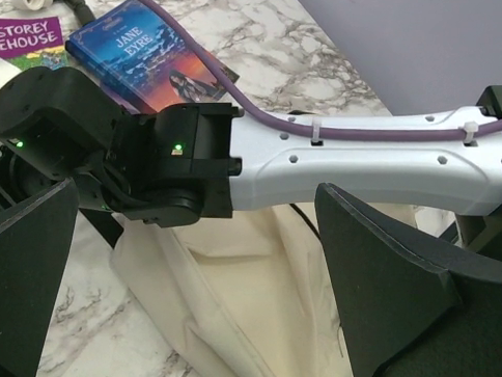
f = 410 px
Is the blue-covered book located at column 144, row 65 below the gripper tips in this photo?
no
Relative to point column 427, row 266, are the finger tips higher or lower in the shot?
higher
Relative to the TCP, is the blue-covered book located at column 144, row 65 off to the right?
no
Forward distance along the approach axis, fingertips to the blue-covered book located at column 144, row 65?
14.4 in
